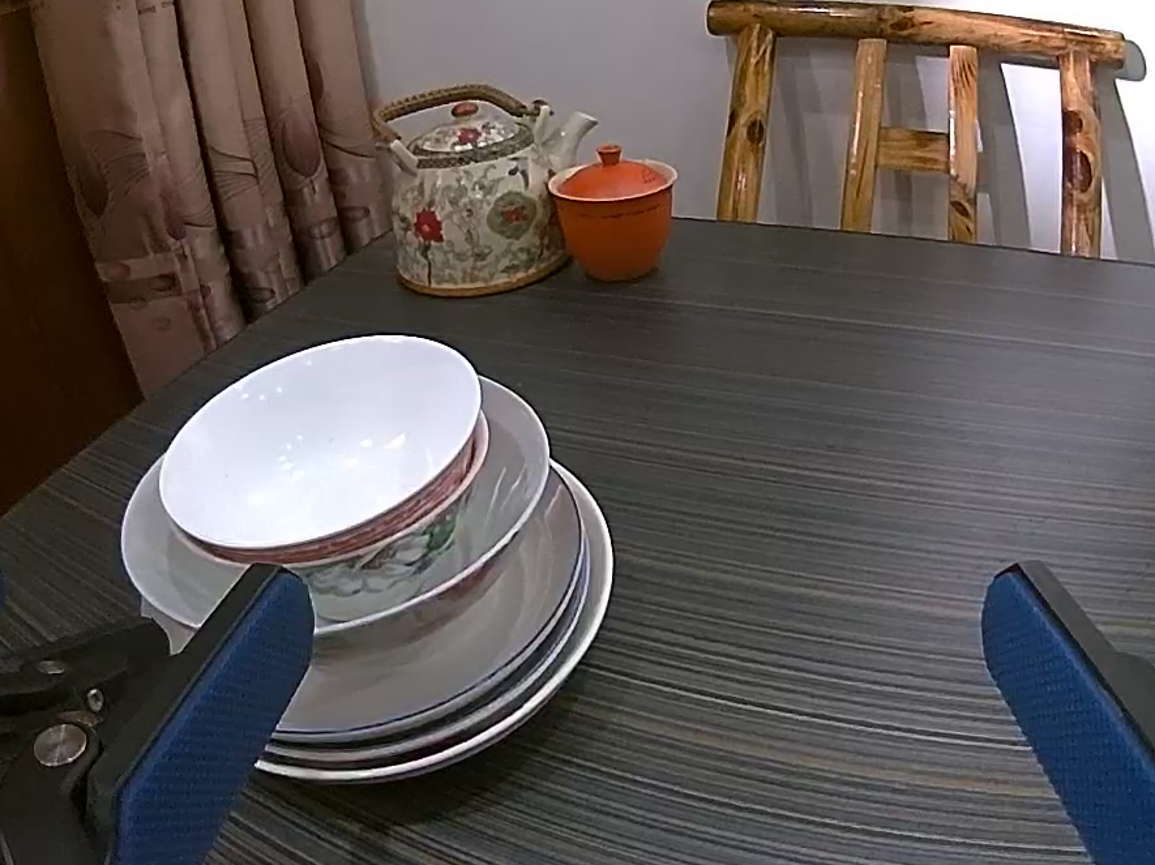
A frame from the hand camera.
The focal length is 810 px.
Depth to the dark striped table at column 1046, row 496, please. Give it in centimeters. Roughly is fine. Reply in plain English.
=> Relative to the camera, the dark striped table at column 1046, row 496 sits at a depth of 33cm.
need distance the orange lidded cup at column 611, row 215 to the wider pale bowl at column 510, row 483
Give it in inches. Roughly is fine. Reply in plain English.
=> Going straight from the orange lidded cup at column 611, row 215 to the wider pale bowl at column 510, row 483 covers 12in.
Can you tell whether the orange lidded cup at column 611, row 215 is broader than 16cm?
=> Nope.
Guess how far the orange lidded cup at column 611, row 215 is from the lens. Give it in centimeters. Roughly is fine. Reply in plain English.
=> From the lens, the orange lidded cup at column 611, row 215 is about 52cm away.
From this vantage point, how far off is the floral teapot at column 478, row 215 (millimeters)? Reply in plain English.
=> The floral teapot at column 478, row 215 lies at roughly 533mm from the camera.
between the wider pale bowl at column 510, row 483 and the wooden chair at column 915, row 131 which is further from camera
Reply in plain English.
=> Seen from the camera, of the wider pale bowl at column 510, row 483 and the wooden chair at column 915, row 131 the further one is the wooden chair.
